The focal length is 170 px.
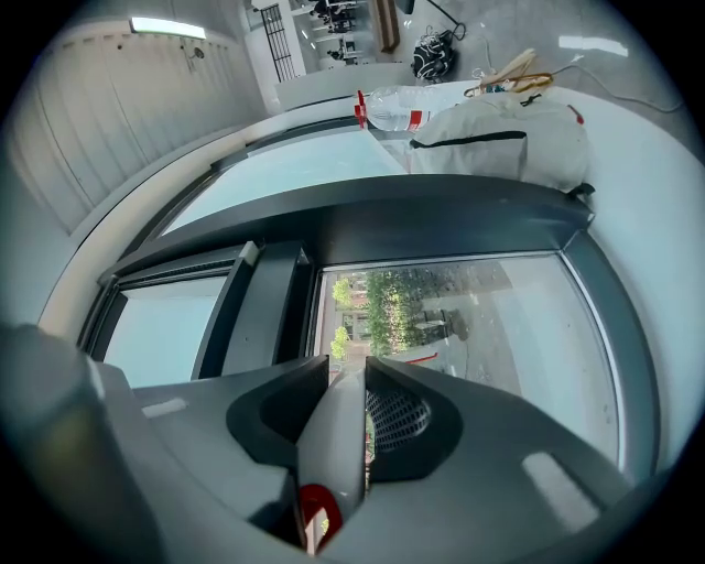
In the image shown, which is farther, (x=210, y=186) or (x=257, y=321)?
(x=210, y=186)

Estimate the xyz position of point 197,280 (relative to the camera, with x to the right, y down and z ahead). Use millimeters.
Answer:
(-297, 7, 255)

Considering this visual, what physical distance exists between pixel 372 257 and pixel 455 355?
20.4 cm

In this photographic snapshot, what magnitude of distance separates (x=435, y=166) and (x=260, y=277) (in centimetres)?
37.1

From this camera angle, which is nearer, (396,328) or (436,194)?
(436,194)

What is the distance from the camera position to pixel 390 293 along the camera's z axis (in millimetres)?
282

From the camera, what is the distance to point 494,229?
21.2 cm

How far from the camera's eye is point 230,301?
0.582 feet

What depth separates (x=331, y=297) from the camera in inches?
11.32

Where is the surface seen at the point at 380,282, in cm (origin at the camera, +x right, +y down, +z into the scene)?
(5.4, 1.1, 29.5)

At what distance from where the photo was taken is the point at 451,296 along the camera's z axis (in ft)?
0.871

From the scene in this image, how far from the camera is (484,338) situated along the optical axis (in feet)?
0.721

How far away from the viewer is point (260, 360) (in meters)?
0.143

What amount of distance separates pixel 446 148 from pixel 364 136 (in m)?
1.132

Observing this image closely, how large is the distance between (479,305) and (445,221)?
16.5 cm

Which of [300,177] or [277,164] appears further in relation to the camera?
[277,164]

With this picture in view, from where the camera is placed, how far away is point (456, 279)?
0.279 metres
